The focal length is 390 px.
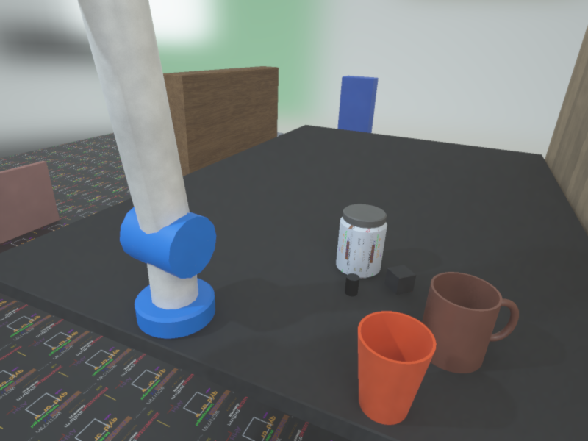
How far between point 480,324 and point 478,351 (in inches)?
1.79

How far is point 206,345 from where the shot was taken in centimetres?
52.8

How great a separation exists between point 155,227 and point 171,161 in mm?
87

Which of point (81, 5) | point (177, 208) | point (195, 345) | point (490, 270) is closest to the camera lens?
point (81, 5)

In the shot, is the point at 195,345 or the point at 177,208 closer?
the point at 177,208

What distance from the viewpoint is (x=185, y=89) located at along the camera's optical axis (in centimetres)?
147.0

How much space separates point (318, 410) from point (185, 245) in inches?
10.05

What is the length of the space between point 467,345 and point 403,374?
0.14 meters

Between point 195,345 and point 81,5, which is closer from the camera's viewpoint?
point 81,5

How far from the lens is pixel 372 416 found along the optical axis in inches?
17.00

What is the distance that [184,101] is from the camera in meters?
1.48

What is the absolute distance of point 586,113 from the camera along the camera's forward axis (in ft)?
3.88

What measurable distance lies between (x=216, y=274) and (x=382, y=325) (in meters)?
0.34

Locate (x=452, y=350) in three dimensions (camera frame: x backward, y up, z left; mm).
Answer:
(-491, -164, -201)

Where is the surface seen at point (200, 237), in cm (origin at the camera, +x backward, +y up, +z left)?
(-51.5, -2.3, 12.5)

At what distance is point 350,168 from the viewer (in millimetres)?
1308

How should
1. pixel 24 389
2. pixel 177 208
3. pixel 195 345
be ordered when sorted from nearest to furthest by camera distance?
pixel 177 208 → pixel 195 345 → pixel 24 389

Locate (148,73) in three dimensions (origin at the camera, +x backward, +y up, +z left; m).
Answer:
(-0.401, 0.152, 0.151)

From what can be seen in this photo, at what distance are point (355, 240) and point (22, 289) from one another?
1.810ft

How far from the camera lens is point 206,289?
0.59 metres

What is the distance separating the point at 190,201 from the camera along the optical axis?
0.99m

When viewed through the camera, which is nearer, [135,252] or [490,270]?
[135,252]

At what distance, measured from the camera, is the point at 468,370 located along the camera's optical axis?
1.644 feet
